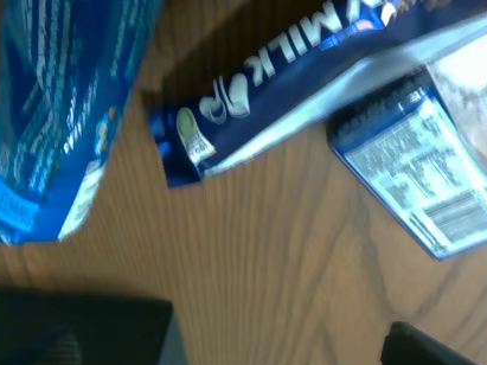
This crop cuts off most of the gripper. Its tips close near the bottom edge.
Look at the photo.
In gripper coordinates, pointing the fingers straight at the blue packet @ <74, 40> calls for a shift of 1.7 inches left and 2.8 inches up.
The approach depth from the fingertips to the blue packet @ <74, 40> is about 1.9 inches.
